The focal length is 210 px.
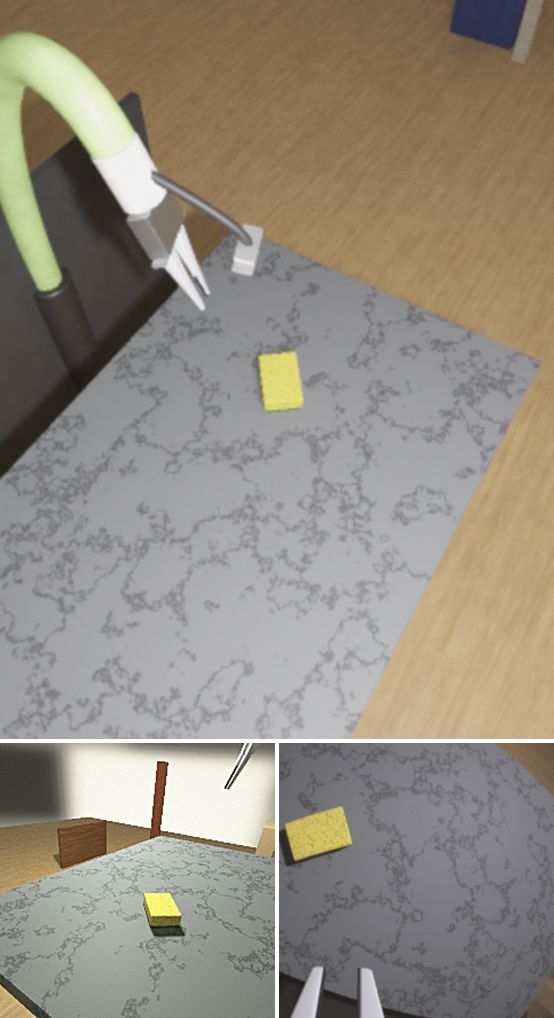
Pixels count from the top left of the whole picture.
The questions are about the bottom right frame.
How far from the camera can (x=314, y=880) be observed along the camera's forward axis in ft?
1.147

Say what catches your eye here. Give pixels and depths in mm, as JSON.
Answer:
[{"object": "sponge", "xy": [318, 833], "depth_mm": 313}]

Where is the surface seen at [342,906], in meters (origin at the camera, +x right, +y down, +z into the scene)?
(-0.134, 0.047, 0.371)

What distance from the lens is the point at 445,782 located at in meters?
0.398

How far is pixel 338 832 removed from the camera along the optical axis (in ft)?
1.058

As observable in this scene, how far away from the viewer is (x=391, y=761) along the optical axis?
1.189ft

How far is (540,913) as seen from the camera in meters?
0.522

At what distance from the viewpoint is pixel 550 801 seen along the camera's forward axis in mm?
490

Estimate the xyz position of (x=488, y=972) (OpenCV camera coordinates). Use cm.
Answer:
(19.5, 22.3, 49.6)

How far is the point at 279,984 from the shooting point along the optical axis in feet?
1.702

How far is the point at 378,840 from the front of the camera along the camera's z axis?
0.375m
